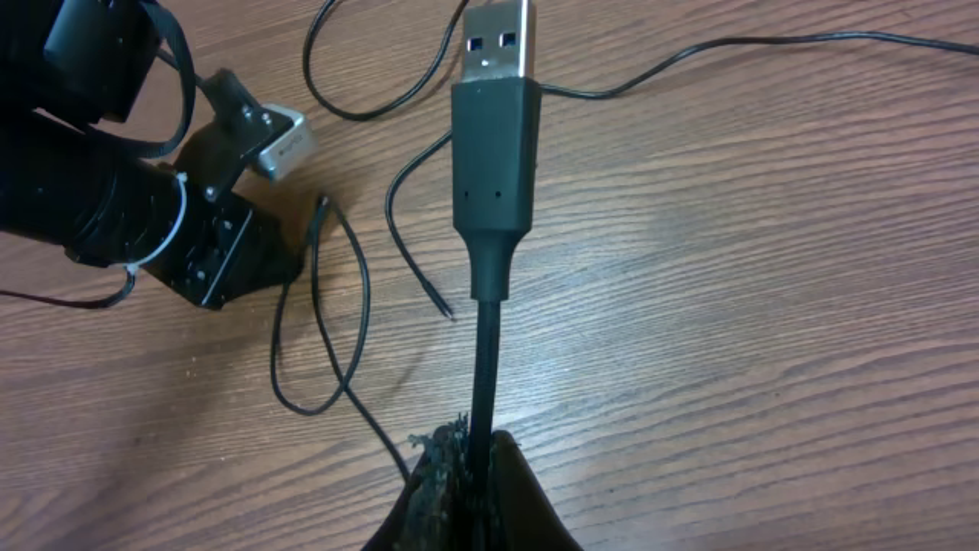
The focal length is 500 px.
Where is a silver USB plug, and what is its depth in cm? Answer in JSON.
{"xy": [497, 23], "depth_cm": 8.9}
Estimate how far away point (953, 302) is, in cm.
31.1
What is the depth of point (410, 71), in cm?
42.1
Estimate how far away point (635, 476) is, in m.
0.316
